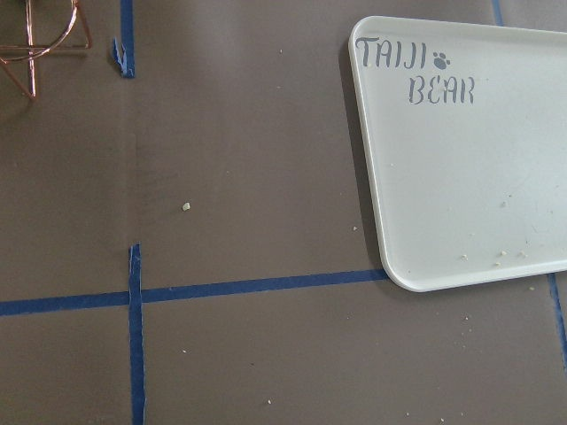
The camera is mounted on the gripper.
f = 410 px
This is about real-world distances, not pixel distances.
Q: How far are pixel (276, 93) and pixel (538, 184) from each other?
A: 29.2 cm
Q: distance from camera to pixel (276, 93)?
A: 36.9 cm
Q: what depth is pixel (319, 296) at
A: 34.8 cm
